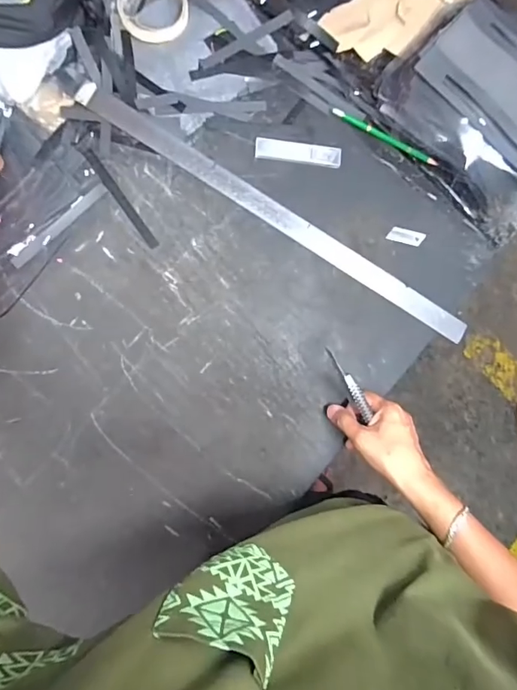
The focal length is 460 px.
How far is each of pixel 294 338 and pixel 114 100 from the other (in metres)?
0.37

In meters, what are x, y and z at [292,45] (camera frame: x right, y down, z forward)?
(0.046, -0.403, 0.617)

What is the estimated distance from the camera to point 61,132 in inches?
21.77

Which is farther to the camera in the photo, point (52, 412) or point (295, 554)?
point (52, 412)

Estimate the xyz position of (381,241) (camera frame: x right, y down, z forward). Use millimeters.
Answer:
(167, -140, 620)

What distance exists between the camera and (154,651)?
27.0 centimetres

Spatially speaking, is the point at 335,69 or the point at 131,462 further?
the point at 335,69

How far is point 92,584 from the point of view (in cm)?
55.1

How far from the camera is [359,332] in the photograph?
609 mm

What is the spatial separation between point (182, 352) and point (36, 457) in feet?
0.69

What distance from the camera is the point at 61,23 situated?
0.52 metres

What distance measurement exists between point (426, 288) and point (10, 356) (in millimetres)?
539

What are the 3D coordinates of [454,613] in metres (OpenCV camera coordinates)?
(0.155, 0.212, 0.362)

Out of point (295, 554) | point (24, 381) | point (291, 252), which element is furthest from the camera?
point (291, 252)

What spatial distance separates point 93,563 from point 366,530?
334 mm

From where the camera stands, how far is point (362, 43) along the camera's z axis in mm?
651

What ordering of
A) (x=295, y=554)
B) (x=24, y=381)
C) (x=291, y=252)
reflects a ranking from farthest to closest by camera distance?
(x=291, y=252) > (x=24, y=381) > (x=295, y=554)

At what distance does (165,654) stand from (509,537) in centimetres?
173.6

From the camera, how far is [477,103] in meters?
0.60

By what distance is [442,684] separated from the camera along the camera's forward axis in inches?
11.02

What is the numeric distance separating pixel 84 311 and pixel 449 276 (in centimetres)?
49.1

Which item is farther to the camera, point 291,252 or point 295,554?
point 291,252

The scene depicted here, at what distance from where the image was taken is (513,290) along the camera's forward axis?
1679 millimetres
